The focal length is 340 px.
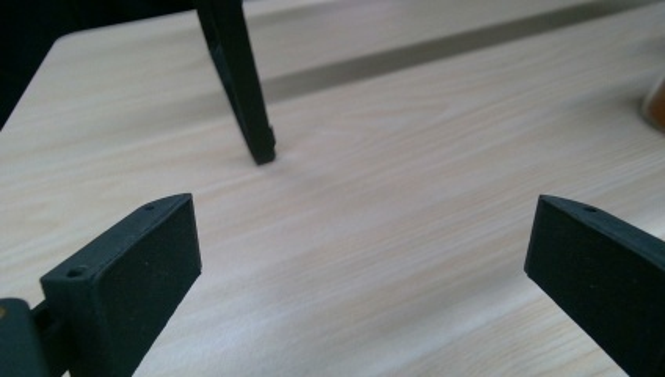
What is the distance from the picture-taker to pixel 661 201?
0.208 m
